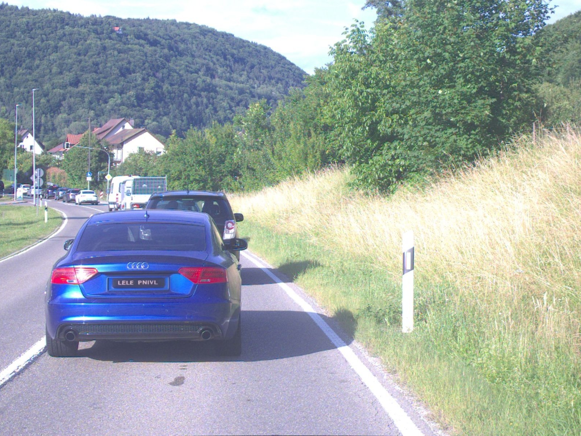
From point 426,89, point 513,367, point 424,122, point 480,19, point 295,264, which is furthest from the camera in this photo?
point 424,122

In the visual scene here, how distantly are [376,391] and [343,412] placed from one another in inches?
42.2

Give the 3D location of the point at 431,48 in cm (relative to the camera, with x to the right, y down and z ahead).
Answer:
(389, -462, 3432)

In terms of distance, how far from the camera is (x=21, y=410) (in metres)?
8.90

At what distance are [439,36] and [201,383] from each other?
24560mm

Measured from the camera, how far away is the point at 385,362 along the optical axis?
462 inches

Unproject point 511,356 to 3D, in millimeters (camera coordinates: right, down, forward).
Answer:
(1783, 1111, 10079)

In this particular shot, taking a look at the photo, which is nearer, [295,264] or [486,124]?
[295,264]

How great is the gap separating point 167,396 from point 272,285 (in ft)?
38.5

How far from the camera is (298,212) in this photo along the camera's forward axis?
1617 inches

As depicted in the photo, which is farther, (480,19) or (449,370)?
(480,19)

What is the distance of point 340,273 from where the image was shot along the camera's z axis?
70.0ft

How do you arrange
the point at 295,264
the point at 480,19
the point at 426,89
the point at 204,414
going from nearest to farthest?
the point at 204,414, the point at 295,264, the point at 480,19, the point at 426,89

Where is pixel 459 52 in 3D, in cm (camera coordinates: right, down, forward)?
(450, -439, 3325)

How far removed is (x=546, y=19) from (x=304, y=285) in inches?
659

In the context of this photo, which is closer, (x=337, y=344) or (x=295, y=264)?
(x=337, y=344)

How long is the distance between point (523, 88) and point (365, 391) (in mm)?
25457

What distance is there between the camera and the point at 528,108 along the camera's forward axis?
36453mm

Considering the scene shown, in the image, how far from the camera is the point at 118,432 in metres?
8.07

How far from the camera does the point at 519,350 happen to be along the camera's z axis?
33.2 feet

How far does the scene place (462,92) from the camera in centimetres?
3263

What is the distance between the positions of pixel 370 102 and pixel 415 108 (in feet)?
17.2

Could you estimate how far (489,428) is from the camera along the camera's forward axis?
7.95m
